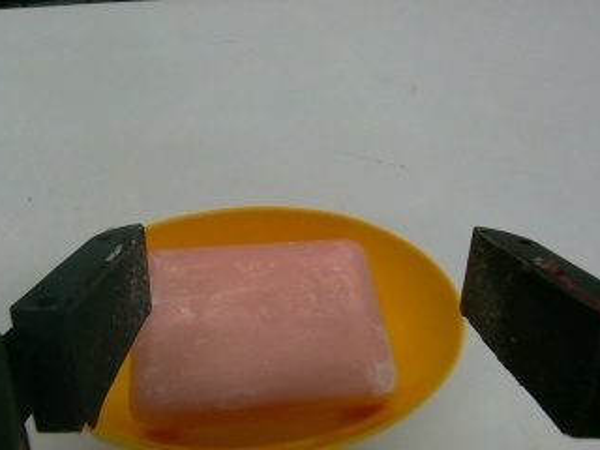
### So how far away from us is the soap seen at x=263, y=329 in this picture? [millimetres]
Estimated at 118 mm.

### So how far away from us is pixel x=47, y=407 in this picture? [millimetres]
Estimated at 63 mm.

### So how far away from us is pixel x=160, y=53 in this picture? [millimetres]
Estimated at 258 mm.

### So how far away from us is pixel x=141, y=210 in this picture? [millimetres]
Estimated at 195 mm.

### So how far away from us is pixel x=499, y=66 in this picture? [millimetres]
Estimated at 304 mm.

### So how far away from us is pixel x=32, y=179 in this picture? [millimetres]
Estimated at 194 mm.

